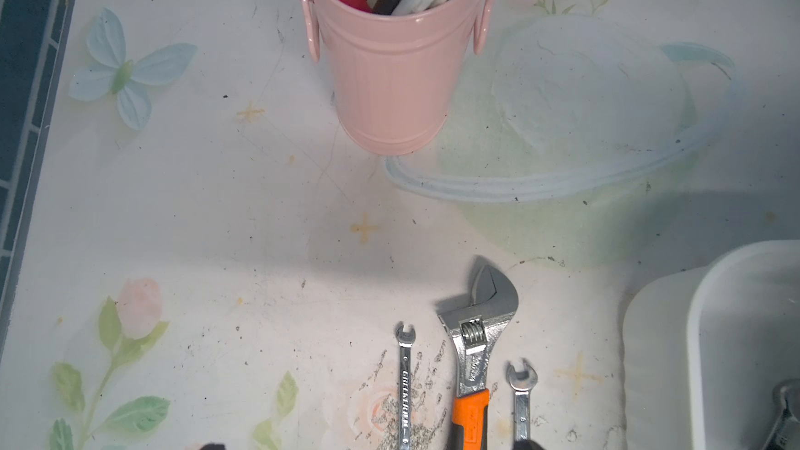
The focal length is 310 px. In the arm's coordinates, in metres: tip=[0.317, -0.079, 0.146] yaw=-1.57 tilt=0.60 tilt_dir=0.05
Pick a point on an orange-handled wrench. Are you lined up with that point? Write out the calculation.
Orange-handled wrench: pixel (469, 425)
Going straight down, the gripper lands at: (375, 367)
Offset right in the image ≈ 0.065 m
Offset up in the image ≈ -0.033 m
Image right, in the arm's axes = (cos(yaw), sin(yaw)) = (cos(-1.57), sin(-1.57)) = (0.001, -1.000)
Image up, in the arm's axes = (-sin(yaw), cos(yaw)) = (1.000, 0.001)
Move = offset right × image right + offset up × image up = 0.065 × (0.001, -1.000) + (-0.033) × (1.000, 0.001) = (-0.033, -0.065) m
New position = tip + move = (0.317, -0.079) + (-0.033, -0.065) = (0.284, -0.144) m
Distance to move = √((-0.033)² + (-0.065)²) = 0.073 m
Lined up (within 0.02 m)? 0.073 ≥ 0.02, so no
